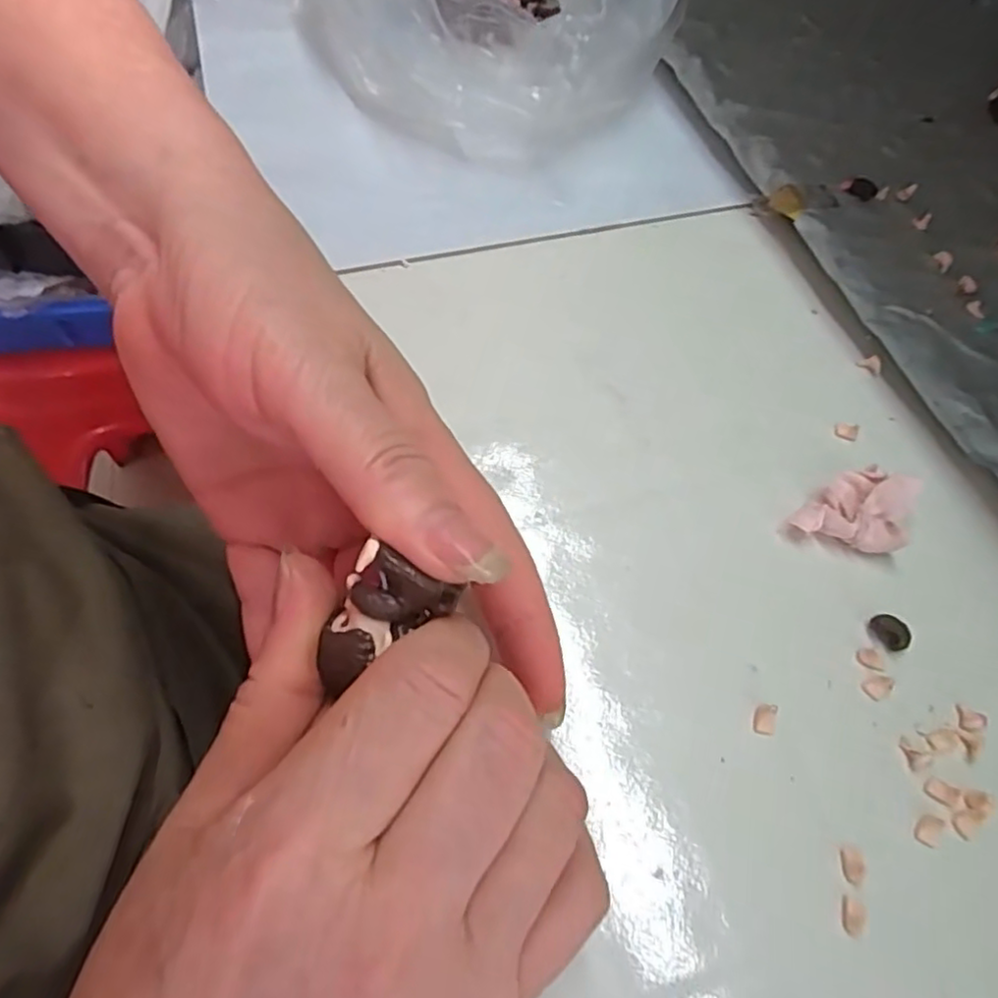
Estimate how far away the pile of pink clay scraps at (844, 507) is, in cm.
22.2
